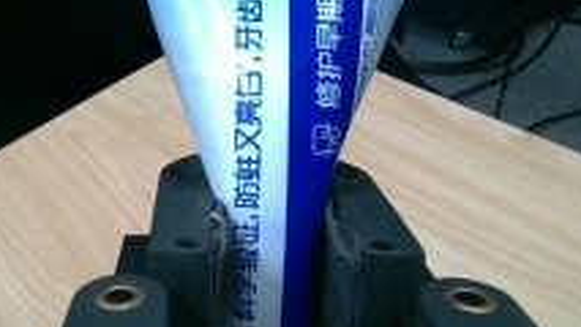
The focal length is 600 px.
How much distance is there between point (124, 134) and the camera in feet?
1.659

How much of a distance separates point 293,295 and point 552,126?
59.37 inches

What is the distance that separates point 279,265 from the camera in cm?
8.7

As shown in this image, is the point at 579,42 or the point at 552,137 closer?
the point at 552,137

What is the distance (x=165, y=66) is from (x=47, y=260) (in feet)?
0.811

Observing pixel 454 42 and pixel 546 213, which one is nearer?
pixel 546 213

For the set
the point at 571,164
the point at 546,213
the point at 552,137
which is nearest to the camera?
the point at 546,213

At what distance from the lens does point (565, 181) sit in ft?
1.417

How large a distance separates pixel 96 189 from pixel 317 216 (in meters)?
0.400

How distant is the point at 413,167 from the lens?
45.2 centimetres

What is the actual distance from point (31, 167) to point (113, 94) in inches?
4.42

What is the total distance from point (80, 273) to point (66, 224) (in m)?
0.051

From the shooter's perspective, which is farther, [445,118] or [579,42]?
[579,42]

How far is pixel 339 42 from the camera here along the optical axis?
77 millimetres

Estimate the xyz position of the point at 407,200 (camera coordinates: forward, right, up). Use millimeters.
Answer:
(428, 80, -26)

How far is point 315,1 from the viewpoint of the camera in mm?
75

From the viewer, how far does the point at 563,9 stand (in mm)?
1802

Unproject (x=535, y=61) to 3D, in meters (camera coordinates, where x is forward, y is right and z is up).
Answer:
(1.659, 0.635, 0.266)

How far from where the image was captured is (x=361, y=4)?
0.251ft

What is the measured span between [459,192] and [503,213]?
0.032m

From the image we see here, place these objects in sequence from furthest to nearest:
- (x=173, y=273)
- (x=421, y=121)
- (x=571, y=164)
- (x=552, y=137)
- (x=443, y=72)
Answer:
(x=443, y=72), (x=552, y=137), (x=421, y=121), (x=571, y=164), (x=173, y=273)

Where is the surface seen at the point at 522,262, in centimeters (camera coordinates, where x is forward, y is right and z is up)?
(38.4, 14.1, -6.2)

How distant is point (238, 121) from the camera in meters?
0.080
